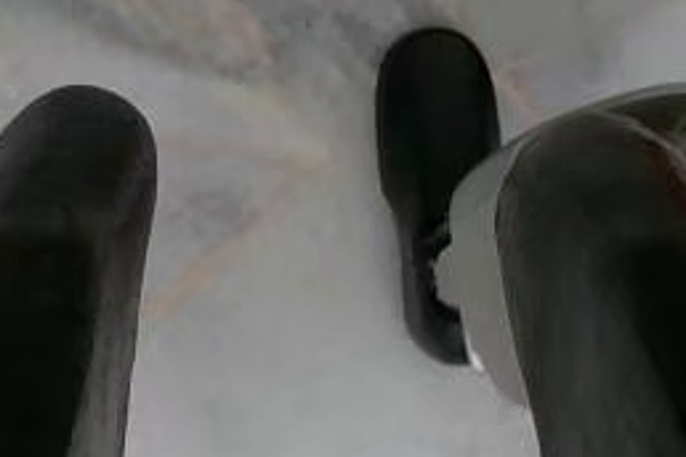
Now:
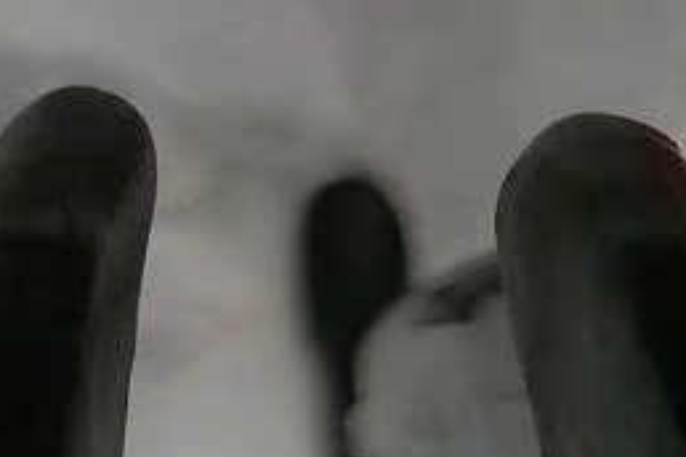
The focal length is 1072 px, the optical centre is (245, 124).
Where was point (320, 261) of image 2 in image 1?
[395, 109]
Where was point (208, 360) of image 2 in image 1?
[283, 219]
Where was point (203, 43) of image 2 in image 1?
out of view
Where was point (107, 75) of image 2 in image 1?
out of view
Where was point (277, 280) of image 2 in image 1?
[350, 133]
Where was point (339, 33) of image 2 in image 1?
out of view
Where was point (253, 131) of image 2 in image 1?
out of view
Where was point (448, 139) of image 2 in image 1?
out of view
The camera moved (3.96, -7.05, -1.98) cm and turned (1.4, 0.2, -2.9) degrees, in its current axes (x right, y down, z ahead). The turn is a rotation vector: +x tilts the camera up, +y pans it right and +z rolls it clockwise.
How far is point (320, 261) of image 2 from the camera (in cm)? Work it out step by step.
Same point in image 1: (395, 109)
Lens distortion: small
With the camera's turn undone = (395, 109) rotated by (-1.4, -0.2, 2.9) degrees = (391, 143)
Shift in y = 143 - 261 = -118 px
Pixels from centre = 143 - 124 = 19 px
Depth = (focal length * move down - pixels from centre * move ahead) / shift = (1072 * (-7.05) - 19 * (-1.98)) / (-118) = (-7557.6 - (-37.62)) / (-118) = -7519.98 / (-118) = 63.7 cm
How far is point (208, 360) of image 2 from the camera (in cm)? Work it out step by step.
Same point in image 1: (283, 219)
Lens distortion: small
With the camera's turn undone = (283, 219) rotated by (-1.4, -0.2, 2.9) degrees = (274, 247)
Shift in y = 247 - 360 = -113 px
Pixels from centre = 247 - 124 = 123 px
Depth = (focal length * move down - pixels from centre * move ahead) / shift = (1072 * (-7.05) - 123 * (-1.98)) / (-113) = (-7557.6 - (-243.54)) / (-113) = -7314.06 / (-113) = 64.7 cm
